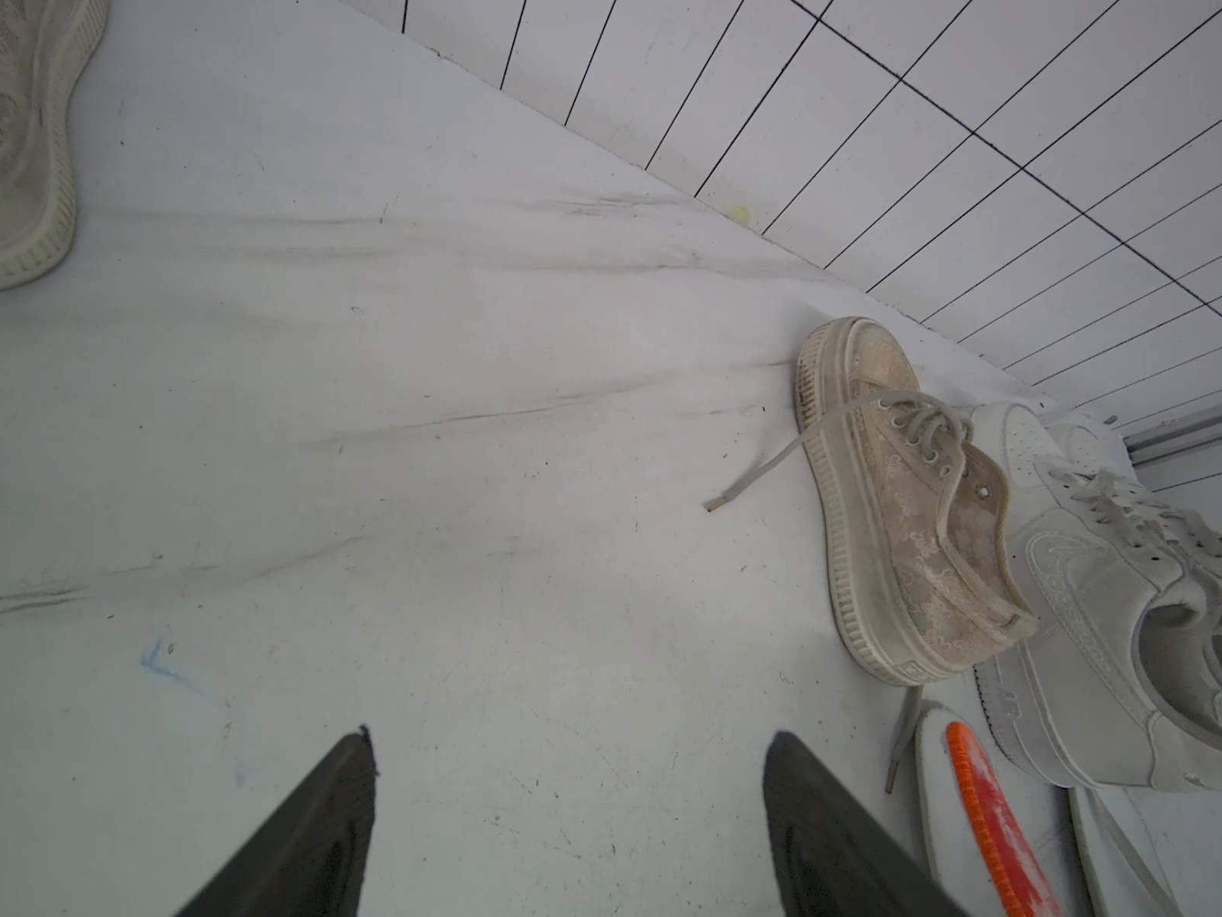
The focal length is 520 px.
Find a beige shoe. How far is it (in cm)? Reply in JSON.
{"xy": [928, 603], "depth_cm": 29.2}
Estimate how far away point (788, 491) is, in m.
0.360
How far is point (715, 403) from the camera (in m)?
0.360
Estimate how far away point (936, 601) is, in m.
0.290
